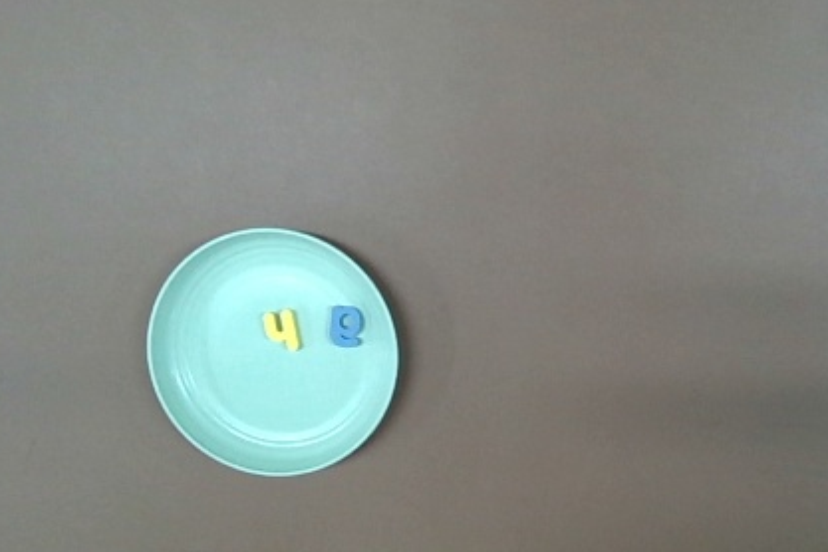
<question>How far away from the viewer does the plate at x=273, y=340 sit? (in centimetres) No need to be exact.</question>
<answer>Its depth is about 62 cm.</answer>
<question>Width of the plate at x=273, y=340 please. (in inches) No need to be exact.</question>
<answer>Maybe 8 in.</answer>
